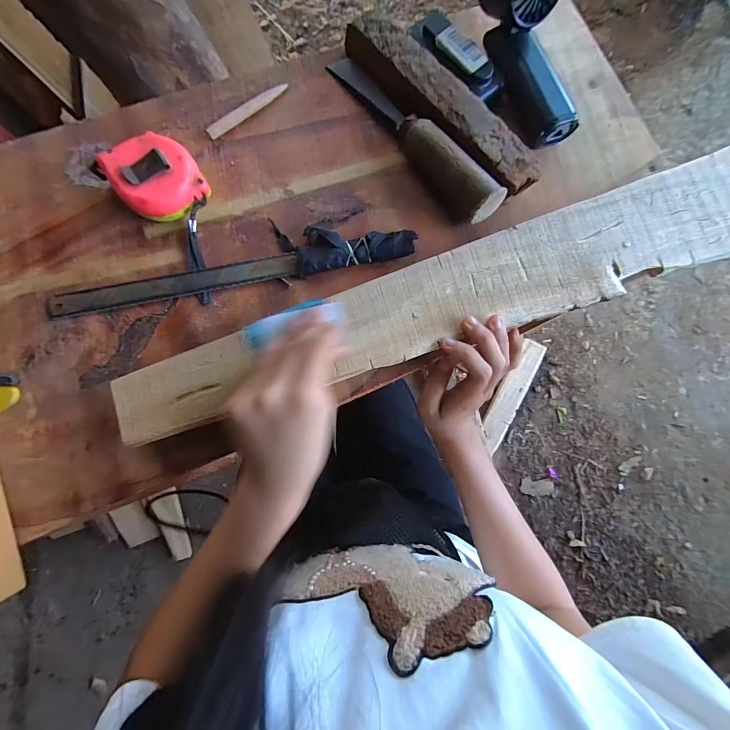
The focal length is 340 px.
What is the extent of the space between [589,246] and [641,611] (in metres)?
1.37

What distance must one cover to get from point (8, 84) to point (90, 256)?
1.52m

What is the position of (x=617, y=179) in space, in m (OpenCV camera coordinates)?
(0.253, -0.186, 0.345)

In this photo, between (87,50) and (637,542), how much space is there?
206.0cm

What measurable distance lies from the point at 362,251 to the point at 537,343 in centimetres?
107.8

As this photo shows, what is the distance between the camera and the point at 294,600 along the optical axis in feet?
0.80

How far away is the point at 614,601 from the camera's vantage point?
3.600ft

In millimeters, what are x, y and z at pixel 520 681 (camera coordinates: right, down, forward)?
(81, 165, 179)

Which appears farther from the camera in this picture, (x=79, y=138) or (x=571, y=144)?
(x=571, y=144)

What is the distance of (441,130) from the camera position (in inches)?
11.98

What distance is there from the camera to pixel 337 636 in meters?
0.21

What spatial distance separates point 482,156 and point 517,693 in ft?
1.21

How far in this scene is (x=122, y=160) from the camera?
0.901 feet

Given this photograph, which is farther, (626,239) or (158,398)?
(626,239)

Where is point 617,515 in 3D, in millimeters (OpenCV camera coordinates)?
(837, 500, 1143)

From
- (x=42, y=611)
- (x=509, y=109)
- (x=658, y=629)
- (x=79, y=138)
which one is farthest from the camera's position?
(x=42, y=611)

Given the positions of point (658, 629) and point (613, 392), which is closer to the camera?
point (658, 629)

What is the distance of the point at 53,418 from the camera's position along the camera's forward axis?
0.27 metres

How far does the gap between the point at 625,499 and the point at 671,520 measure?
0.494 feet

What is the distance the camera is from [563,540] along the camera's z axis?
3.735ft

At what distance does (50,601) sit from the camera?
99.4 centimetres

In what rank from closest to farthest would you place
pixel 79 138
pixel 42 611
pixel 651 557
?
pixel 79 138, pixel 42 611, pixel 651 557

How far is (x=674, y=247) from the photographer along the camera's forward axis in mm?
310
